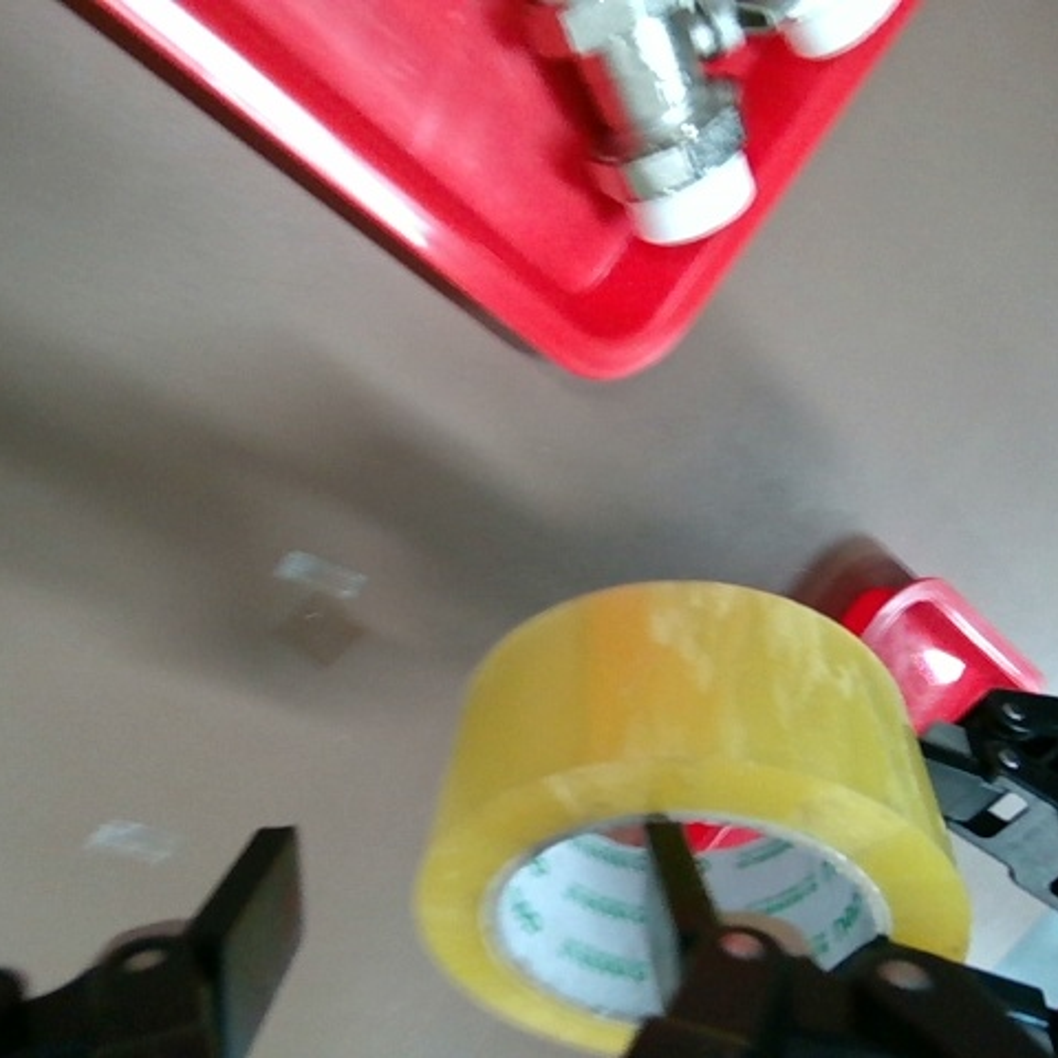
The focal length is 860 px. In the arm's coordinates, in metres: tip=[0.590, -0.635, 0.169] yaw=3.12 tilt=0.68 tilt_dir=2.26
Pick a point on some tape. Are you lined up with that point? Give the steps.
Tape: pixel (713, 704)
Where the gripper would land if lowered straight down: (473, 861)
Offset right in the image ≈ 0.042 m
Offset up in the image ≈ 0.034 m
Image right, in the arm's axes = (cos(yaw), sin(yaw)) = (cos(3.12), sin(3.12)) = (-1.000, 0.022)
Image up, in the arm's axes = (-sin(yaw), cos(yaw)) = (-0.022, -1.000)
Move = offset right × image right + offset up × image up = 0.042 × (-1.000, 0.022) + 0.034 × (-0.022, -1.000) = (-0.043, -0.033) m
Target = tip + move = (0.590, -0.635) + (-0.043, -0.033) = (0.547, -0.668) m
Length of the move = √((-0.043)² + (-0.033)²) = 0.054 m
Lined up (within 0.02 m)? 0.054 ≥ 0.02, so no
